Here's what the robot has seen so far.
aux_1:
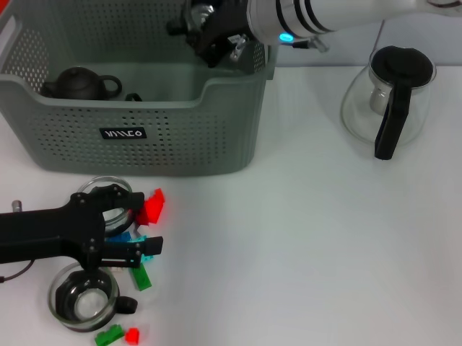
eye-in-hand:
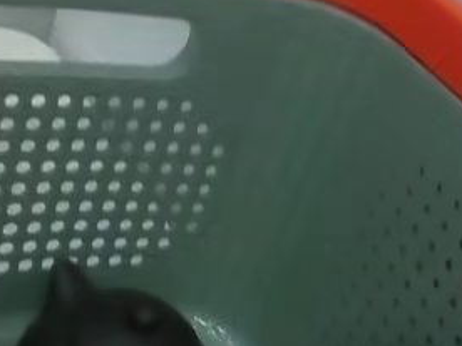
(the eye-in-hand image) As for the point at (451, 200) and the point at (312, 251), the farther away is the point at (312, 251).
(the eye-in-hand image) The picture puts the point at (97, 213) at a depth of 42 centimeters.
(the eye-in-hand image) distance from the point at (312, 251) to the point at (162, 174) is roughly 7 centimeters
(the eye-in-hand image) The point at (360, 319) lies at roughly 41 centimeters from the camera.
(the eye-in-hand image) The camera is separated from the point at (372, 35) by 38 centimeters.
